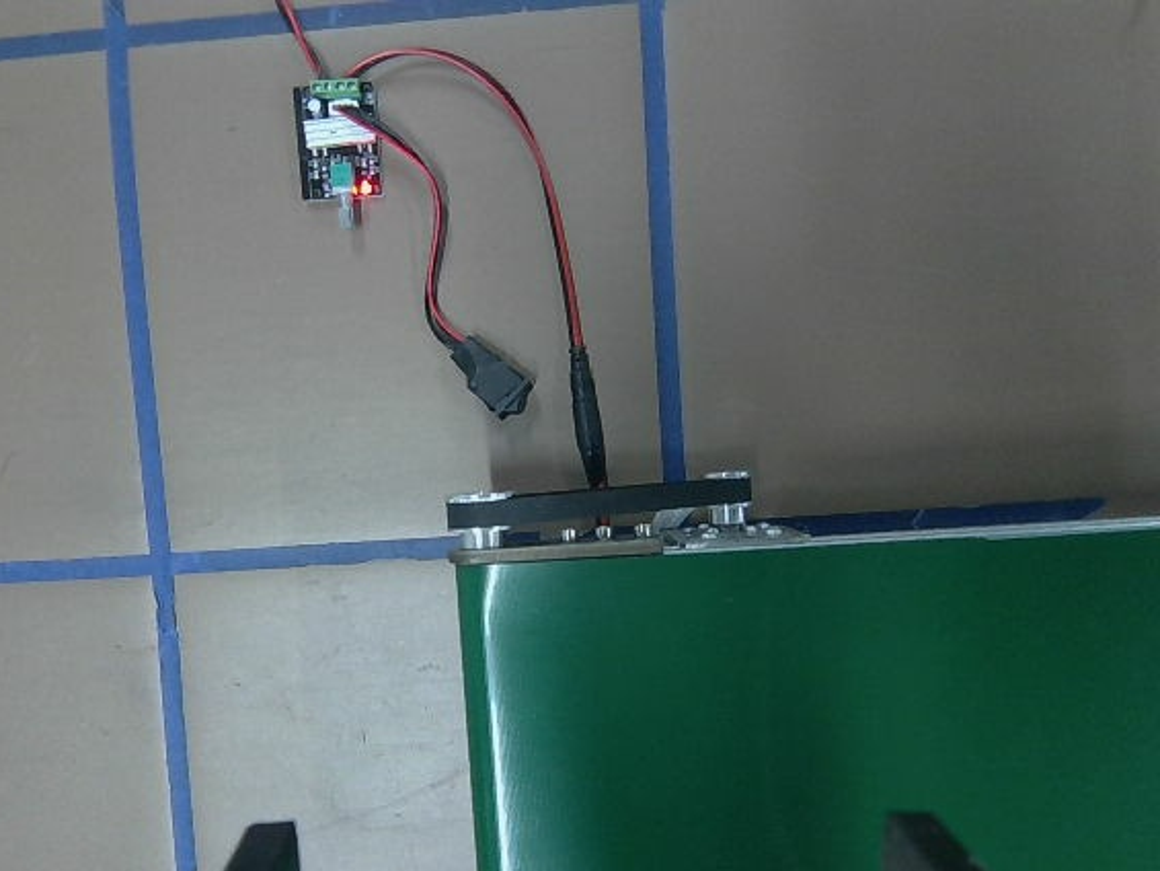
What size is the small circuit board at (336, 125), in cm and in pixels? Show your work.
True size ≈ 5.0 cm
Edges: (333, 81), (343, 200)
Apparent size = √((343 - 333)² + (200 - 81)²) = 119 px
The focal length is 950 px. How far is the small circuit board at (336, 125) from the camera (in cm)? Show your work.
Distance from the camera = focal length · true size / apparent size = 950 · 5.0 / 119 = 39.9 cm
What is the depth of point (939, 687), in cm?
35.5
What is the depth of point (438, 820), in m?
0.440
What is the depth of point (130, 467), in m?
0.438
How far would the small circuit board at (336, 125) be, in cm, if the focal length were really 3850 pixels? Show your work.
Distance from the camera = focal length · true size / apparent size = 3850 · 5.0 / 119 = 161.8 cm
